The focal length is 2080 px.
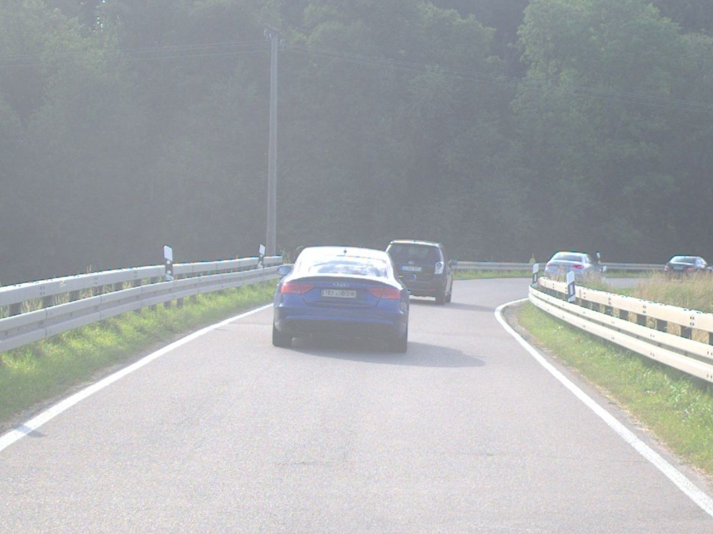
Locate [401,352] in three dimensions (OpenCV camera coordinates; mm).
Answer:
(546, 1031, 25420)

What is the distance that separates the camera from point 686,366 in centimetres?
2171

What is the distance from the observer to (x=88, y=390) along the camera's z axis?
18181 mm

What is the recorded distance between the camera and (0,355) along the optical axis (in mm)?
18562

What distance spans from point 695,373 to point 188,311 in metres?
12.0

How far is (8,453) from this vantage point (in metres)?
13.7

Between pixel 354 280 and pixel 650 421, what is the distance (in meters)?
9.79

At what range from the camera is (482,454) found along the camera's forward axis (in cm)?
1442

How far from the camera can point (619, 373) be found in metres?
23.0

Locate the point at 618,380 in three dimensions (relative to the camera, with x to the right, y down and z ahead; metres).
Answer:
(2.80, 1.21, 22.25)

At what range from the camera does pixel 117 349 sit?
2292 centimetres

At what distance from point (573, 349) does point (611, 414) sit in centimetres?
1044

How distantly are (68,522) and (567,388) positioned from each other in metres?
10.7

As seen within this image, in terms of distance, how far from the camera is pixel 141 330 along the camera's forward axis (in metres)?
26.4

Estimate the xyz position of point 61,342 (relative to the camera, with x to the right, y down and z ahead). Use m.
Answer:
(-3.04, 0.78, 21.56)

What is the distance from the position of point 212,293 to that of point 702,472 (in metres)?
24.1

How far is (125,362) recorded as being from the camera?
70.3 ft
